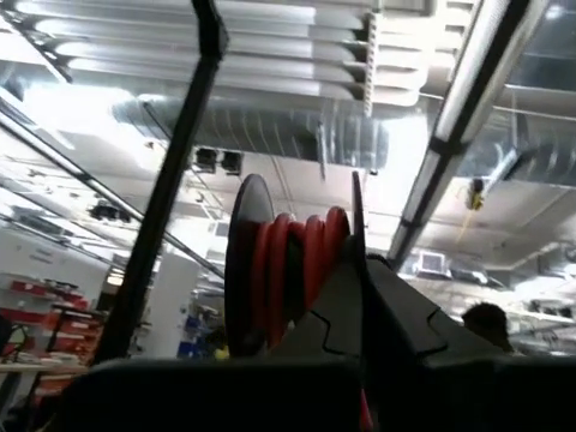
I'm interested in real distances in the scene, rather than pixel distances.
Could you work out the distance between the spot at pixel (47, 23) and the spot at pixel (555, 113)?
About 3.05 metres
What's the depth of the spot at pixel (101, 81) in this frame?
About 2.74 metres
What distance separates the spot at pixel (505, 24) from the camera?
About 1.29 metres
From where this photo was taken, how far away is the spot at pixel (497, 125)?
About 2.20 metres
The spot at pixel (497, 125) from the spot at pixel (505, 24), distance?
About 1.03 metres
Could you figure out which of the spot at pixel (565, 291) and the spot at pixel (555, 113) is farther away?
The spot at pixel (565, 291)
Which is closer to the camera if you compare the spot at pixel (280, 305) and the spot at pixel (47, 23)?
The spot at pixel (280, 305)
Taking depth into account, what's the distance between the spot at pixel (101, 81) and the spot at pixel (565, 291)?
About 5.25 metres
